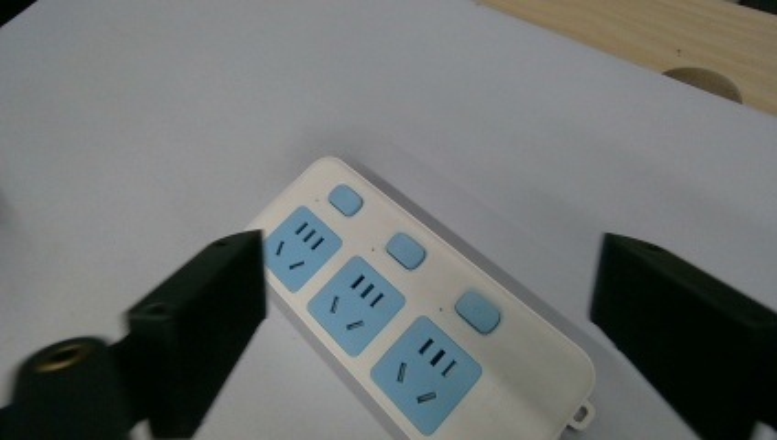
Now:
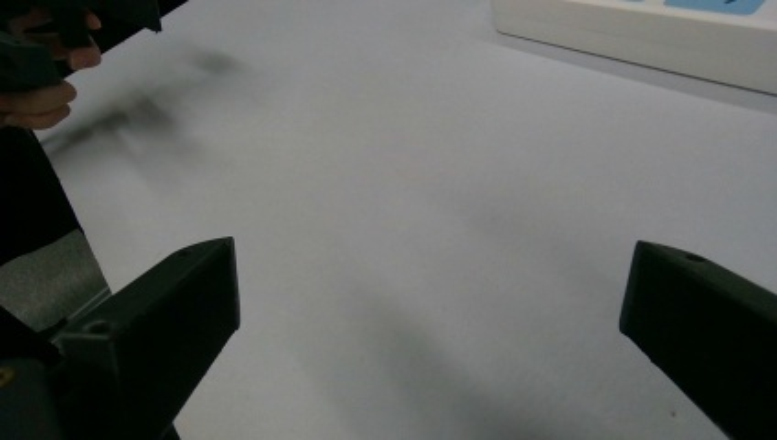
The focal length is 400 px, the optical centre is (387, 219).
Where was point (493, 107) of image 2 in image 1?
[229, 405]
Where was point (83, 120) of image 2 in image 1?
out of view
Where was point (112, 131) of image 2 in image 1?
out of view
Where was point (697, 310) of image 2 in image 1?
on the gripper
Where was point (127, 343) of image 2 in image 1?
on the gripper
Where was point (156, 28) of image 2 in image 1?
out of view
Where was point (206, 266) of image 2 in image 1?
on the gripper
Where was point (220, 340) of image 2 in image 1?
on the gripper
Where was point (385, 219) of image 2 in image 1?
out of view
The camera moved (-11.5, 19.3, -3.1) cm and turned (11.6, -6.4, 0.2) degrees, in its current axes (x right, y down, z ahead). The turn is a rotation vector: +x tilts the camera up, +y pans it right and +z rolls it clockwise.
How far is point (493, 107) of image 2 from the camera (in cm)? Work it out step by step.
Match in image 1: (229, 405)
Lens distortion: small
Without the rotation = (229, 405) rotated by (-11.6, 6.4, -0.2) degrees = (264, 506)
Parallax in y = 506 - 107 = 399 px
Pixels from centre = 506 - 219 = 287 px
Depth = (focal length * move down - pixels from centre * move ahead) / parallax = (400 * 19.3 - 287 * (-3.1)) / 399 = (7720 - (-889.7)) / 399 = 8609.7 / 399 = 21.6 cm
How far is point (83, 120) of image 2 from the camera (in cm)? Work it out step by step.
Match in image 1: out of view, so can't triangulate
Depth: about 37.7 cm
